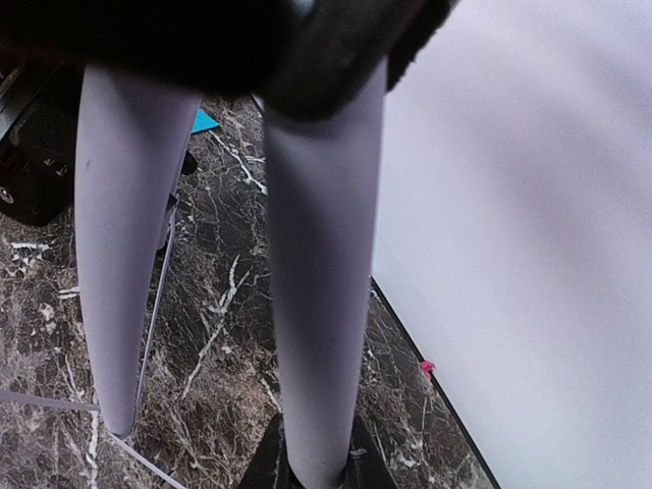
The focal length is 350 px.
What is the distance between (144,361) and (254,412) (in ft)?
0.329

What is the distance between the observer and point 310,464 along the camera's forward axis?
0.065 meters

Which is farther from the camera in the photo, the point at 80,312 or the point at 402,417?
the point at 402,417

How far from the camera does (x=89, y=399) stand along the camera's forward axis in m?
0.202

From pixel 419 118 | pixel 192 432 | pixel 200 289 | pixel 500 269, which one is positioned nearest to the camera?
pixel 192 432

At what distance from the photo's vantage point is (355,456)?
6.8cm

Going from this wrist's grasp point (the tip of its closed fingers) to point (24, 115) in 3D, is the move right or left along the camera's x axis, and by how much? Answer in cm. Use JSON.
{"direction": "left", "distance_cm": 11.3}

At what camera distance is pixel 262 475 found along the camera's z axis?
0.201 feet

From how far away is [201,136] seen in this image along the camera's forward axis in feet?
1.572

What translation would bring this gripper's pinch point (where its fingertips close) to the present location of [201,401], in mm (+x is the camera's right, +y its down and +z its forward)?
(-93, 73, 157)

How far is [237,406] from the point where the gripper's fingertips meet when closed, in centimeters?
20.0

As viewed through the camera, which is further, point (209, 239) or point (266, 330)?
point (209, 239)

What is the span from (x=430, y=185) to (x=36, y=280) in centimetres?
44.0

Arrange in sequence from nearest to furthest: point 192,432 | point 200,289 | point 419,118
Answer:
point 192,432
point 200,289
point 419,118

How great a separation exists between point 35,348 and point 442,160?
46.3 centimetres

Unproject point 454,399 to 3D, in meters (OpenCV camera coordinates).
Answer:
(0.182, 0.202, 0.403)

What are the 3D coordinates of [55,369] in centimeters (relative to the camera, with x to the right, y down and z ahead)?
(-19.6, 9.3, 20.0)

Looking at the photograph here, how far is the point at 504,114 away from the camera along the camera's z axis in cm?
33.8

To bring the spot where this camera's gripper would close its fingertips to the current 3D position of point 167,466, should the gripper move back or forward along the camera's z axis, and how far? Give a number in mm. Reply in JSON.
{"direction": "forward", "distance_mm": 109}

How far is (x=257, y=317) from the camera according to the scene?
0.334 meters

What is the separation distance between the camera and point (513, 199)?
34.1 cm

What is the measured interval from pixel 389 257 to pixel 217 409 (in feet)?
1.013

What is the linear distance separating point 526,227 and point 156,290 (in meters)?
0.381

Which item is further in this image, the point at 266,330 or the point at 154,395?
the point at 266,330

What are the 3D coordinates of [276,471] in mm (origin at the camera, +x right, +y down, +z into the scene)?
(-9, 49, 64)

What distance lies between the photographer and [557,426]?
299 millimetres

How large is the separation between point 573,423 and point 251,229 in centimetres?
44.6
